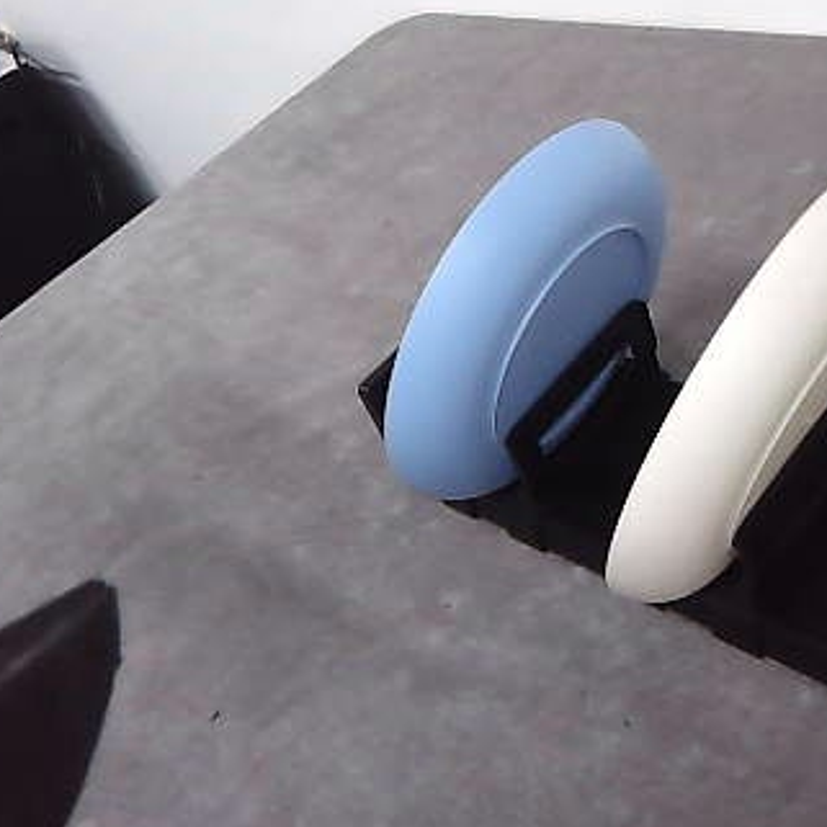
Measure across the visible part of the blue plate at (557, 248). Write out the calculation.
Real size ≈ 18.3 cm
Opposite edges: (398, 472), (640, 145)
Size in pixels = √((640 − 398)² + (472 − 145)²) = 407 px
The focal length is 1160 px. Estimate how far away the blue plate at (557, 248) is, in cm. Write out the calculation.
Depth = focal length × real size ÷ size in pixels = 1160 × 18.3 ÷ 407 = 52.2 cm
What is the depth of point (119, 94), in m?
1.719
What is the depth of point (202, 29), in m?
1.441
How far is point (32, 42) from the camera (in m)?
1.799
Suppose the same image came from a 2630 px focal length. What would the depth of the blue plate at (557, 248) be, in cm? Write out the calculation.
Depth = focal length × real size ÷ size in pixels = 2630 × 18.3 ÷ 407 = 118.3 cm
